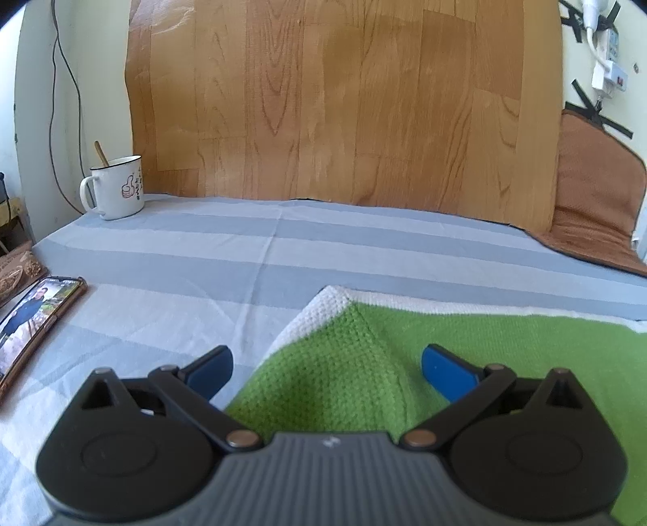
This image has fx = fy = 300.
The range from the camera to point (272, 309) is 21.7 cm.
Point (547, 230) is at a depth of 42.2 cm.
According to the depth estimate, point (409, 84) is 36.2 cm from the camera.
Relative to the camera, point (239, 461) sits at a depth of 5.0 cm.
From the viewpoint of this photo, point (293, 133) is 41.2 cm away.
